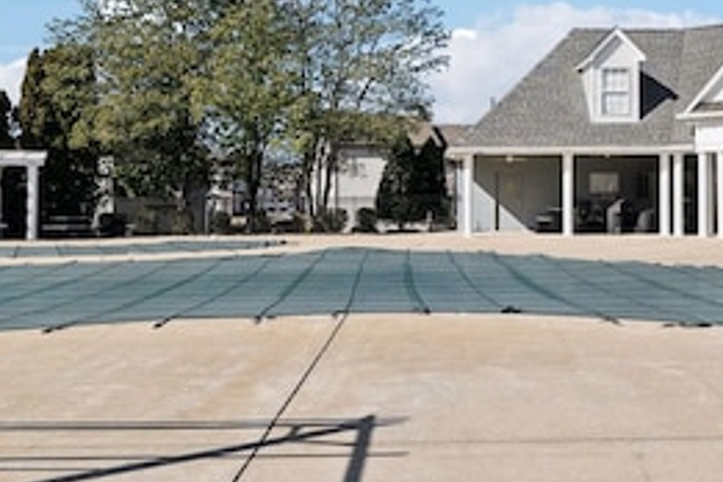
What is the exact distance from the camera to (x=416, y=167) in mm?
38138

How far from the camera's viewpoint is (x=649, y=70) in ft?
112

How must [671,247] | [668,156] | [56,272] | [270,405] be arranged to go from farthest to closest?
1. [668,156]
2. [671,247]
3. [56,272]
4. [270,405]

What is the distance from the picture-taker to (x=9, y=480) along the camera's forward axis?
19.7 ft

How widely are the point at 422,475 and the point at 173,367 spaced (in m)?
3.90

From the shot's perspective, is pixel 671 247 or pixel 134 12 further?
pixel 134 12

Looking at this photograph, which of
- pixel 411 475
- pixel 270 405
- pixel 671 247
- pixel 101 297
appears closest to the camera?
pixel 411 475

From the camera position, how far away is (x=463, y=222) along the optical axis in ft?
107

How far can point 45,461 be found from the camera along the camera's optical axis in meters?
6.41

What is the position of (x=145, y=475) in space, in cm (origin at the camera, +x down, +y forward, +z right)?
(113, 605, -104)

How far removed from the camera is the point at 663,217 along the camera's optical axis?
3085cm

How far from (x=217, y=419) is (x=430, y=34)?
32.6 metres

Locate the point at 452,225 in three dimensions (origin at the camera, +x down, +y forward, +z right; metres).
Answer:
(-0.49, 38.21, 2.90)

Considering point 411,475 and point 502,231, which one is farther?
point 502,231

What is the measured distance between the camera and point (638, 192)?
34.2 meters

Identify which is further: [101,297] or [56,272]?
[56,272]

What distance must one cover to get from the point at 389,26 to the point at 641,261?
20201 mm

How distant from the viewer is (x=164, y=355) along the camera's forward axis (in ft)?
33.0

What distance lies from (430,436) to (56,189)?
3043 centimetres

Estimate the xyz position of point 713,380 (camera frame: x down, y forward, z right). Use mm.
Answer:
(987, 8437, 2480)

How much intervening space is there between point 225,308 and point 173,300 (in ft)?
4.34

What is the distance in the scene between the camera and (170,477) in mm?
5979

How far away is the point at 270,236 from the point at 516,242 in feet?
27.1
